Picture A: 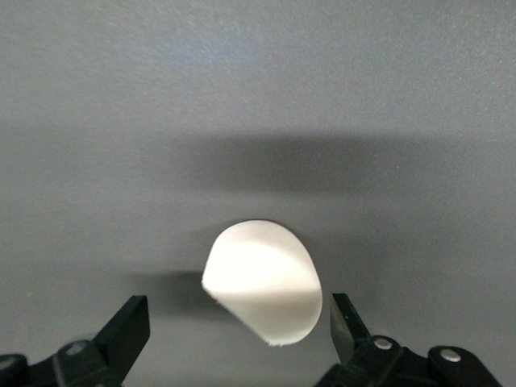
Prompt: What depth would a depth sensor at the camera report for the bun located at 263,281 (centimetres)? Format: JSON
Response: {"estimate_cm": 15.2}

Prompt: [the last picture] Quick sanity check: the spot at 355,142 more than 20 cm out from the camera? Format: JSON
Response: {"estimate": false}

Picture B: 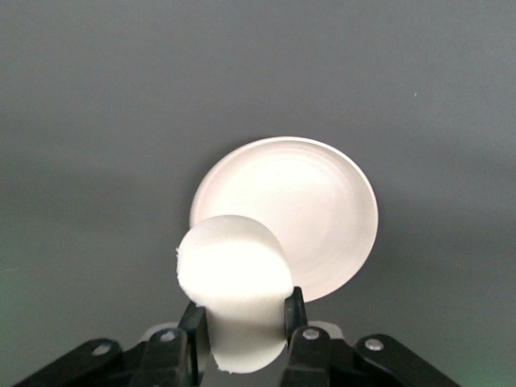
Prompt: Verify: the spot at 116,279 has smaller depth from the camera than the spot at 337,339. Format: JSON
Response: {"estimate": false}

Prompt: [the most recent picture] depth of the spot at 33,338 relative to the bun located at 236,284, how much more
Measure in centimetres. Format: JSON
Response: {"estimate_cm": 33.7}

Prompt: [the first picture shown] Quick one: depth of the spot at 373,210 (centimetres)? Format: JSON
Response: {"estimate_cm": 16.7}

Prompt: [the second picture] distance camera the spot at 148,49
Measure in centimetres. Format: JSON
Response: {"estimate_cm": 35.4}

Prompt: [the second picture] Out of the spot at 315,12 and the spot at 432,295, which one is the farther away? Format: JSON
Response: {"estimate": "spot at 432,295"}

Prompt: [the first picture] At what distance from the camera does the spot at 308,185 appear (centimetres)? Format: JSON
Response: {"estimate_cm": 16.4}

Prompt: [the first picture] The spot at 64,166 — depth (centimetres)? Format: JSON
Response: {"estimate_cm": 16.1}

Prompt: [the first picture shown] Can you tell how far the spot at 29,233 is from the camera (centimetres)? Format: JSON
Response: {"estimate_cm": 17.2}

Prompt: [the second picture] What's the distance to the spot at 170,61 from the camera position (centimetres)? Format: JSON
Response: {"estimate_cm": 35.8}

